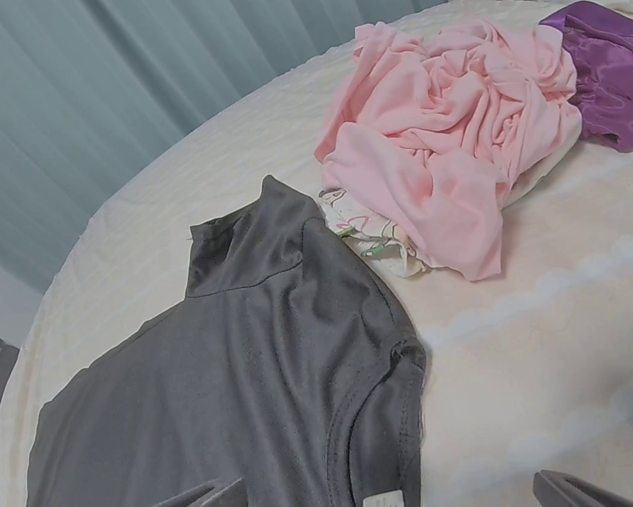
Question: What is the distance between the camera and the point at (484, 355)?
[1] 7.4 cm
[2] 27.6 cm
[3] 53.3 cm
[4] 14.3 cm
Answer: [4]

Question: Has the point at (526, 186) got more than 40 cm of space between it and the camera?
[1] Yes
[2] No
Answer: [2]

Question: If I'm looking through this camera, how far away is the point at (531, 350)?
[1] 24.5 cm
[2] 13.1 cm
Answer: [2]

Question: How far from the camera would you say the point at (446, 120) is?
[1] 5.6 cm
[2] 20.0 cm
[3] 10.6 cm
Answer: [2]

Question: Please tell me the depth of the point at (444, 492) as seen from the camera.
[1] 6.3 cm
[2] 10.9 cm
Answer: [2]

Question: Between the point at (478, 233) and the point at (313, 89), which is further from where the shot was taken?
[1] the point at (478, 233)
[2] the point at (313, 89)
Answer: [2]

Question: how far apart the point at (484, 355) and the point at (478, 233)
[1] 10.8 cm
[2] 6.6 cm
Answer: [2]

